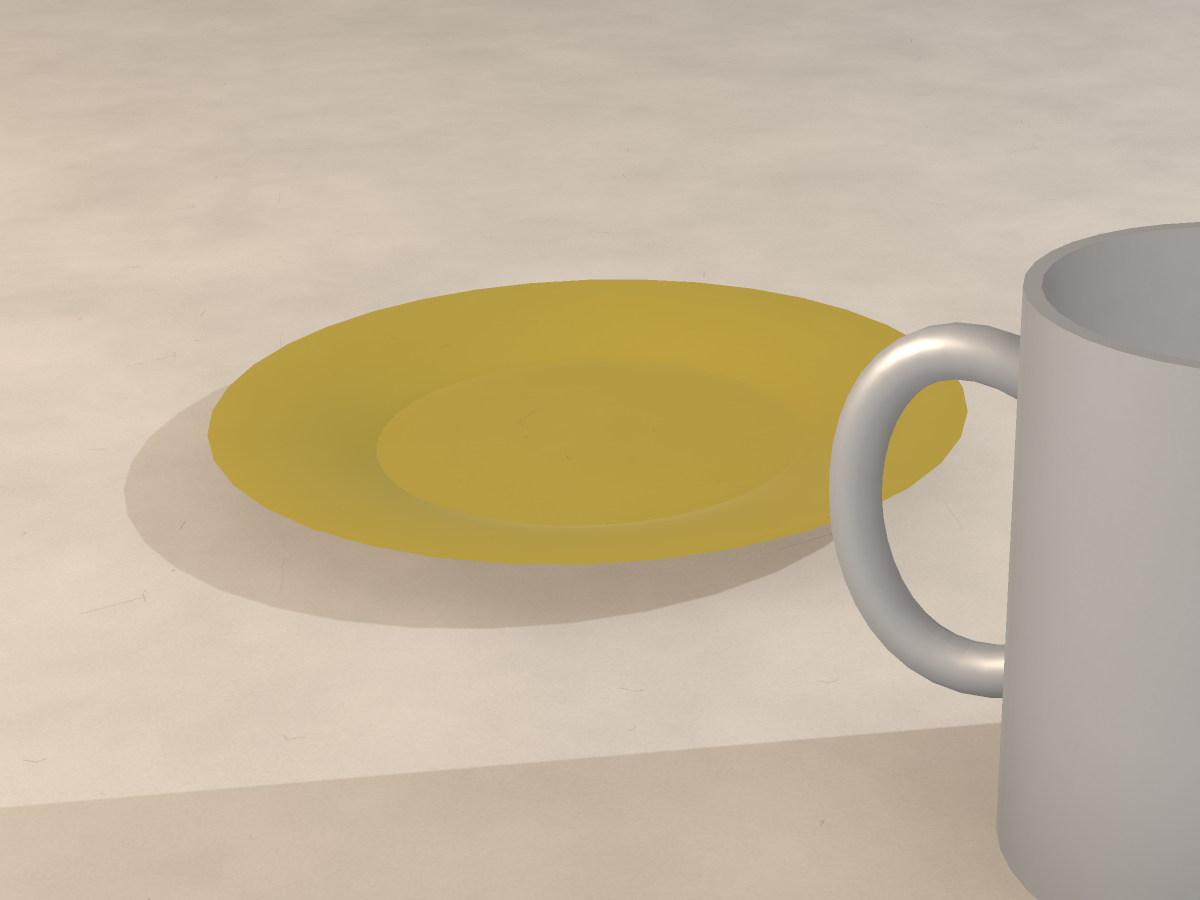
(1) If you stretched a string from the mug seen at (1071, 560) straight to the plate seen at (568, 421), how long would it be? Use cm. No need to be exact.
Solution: Approx. 24 centimetres
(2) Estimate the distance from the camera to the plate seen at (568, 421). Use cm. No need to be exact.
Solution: Approx. 56 centimetres
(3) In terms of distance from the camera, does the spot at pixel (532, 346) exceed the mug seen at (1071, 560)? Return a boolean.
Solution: True
